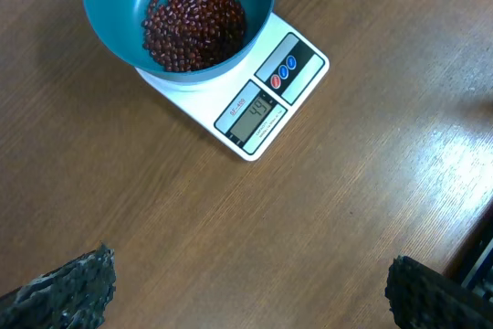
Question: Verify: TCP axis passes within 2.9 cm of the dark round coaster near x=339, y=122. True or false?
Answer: Not in the image

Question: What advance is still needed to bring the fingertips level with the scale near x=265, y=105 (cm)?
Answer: 25.8 cm

